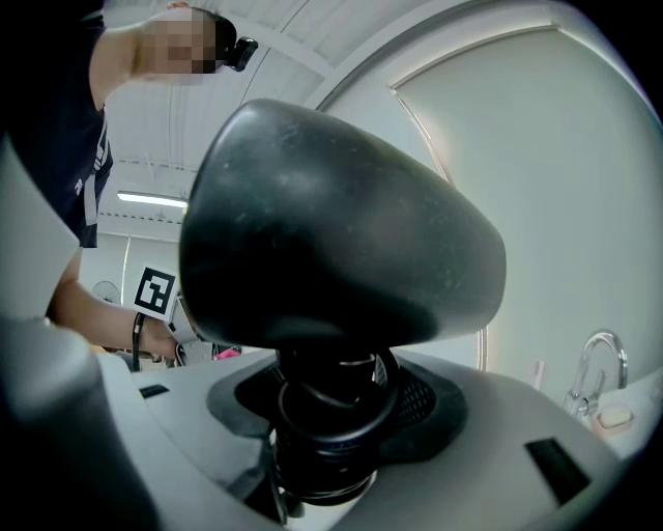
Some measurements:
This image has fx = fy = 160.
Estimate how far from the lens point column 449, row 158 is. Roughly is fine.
I'd estimate 52 centimetres.
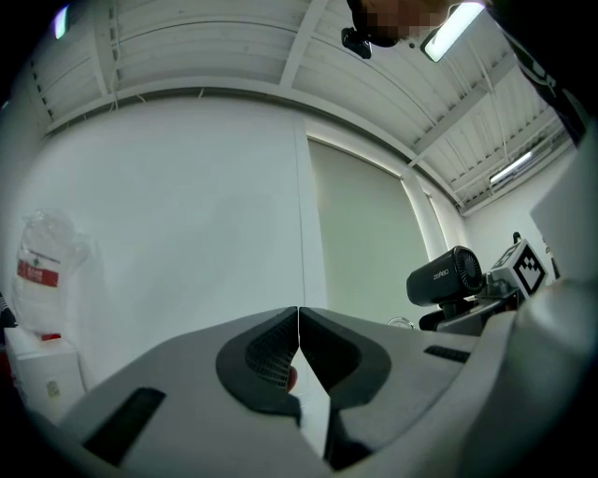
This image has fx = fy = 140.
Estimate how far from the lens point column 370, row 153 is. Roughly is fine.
I'd estimate 146 centimetres.
